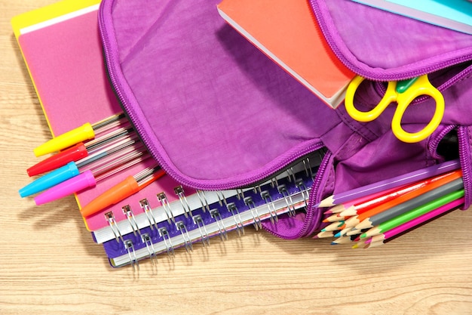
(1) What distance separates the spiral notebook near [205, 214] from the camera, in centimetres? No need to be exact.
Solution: Depth: 71 centimetres.
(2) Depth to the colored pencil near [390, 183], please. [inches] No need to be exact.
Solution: It's 26 inches away.
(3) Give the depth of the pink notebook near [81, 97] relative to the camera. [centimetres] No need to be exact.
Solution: About 71 centimetres from the camera.
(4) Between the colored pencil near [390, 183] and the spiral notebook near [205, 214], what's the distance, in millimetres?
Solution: roughly 157 millimetres
